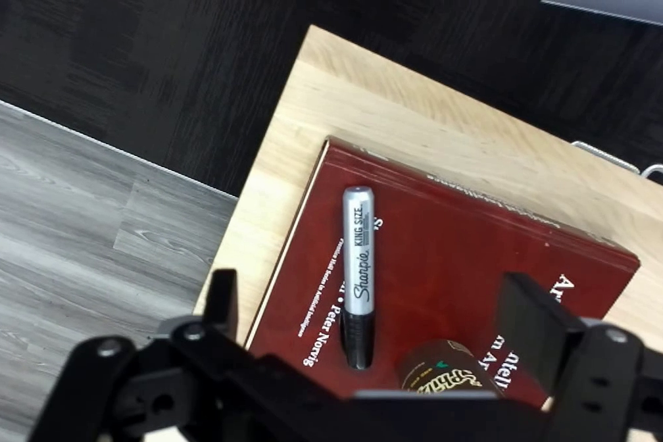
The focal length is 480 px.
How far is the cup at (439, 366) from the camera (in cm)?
33.8
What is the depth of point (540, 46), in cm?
117.2
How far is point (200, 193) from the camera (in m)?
1.305
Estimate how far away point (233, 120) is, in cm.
123.2
